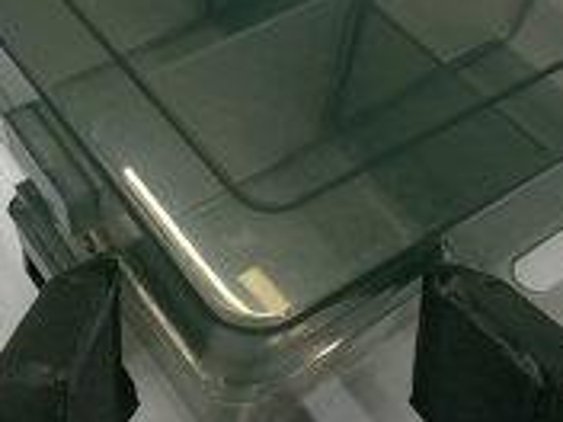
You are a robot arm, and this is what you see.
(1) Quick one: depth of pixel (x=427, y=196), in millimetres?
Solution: Roughly 87mm from the viewpoint.
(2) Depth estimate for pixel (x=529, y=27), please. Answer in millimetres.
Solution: Somewhere near 112mm.
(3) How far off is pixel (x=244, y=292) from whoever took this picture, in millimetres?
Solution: 75mm from the camera.
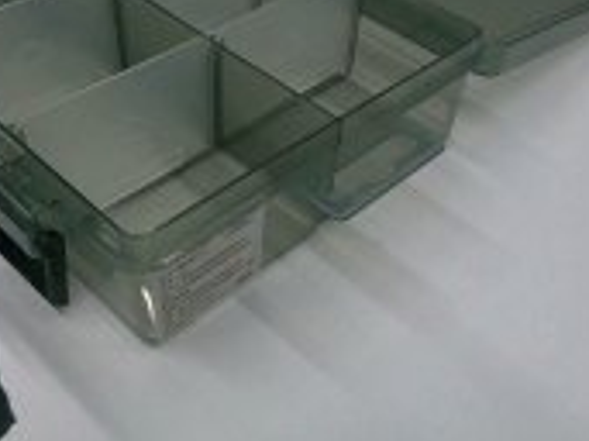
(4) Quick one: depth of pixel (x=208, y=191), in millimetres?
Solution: Roughly 224mm from the viewpoint.
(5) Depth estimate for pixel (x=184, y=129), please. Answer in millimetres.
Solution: Somewhere near 221mm.
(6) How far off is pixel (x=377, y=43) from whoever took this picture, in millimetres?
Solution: 256mm from the camera.
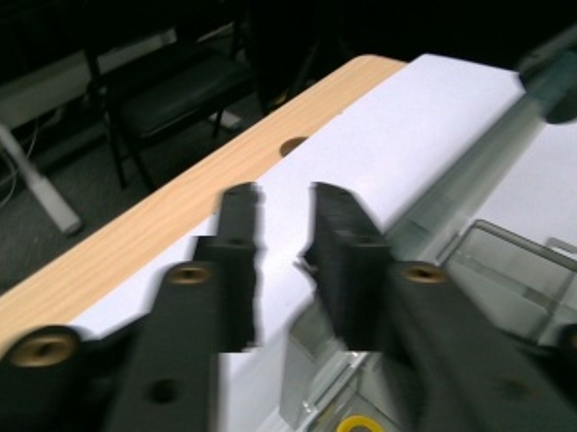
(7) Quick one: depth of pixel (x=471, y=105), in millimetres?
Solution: Roughly 468mm from the viewpoint.
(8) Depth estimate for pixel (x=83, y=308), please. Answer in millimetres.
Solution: Somewhere near 341mm.
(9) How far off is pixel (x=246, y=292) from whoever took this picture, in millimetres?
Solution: 86mm from the camera.
